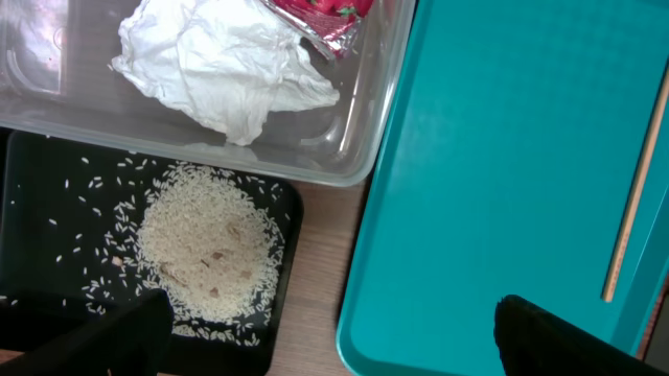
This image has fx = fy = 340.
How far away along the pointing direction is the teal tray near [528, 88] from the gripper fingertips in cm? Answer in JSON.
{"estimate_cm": 24.5}
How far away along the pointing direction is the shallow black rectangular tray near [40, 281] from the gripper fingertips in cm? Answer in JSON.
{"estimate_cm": 16.8}
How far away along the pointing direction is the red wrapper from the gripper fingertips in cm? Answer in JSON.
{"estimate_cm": 21.5}
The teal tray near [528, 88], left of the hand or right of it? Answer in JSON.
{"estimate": "right"}
